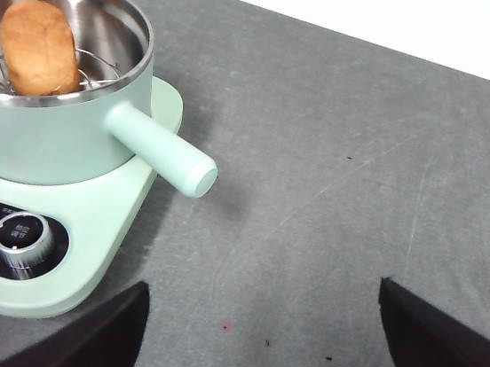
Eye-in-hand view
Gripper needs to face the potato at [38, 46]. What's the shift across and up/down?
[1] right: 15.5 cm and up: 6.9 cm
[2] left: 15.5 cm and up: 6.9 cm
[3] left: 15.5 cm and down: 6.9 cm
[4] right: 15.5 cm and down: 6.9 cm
[2]
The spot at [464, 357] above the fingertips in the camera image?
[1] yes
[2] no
[2]
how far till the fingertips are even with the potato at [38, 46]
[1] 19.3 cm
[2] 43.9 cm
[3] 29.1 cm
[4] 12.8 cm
[1]
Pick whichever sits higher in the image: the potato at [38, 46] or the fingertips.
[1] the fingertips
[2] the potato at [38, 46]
[2]
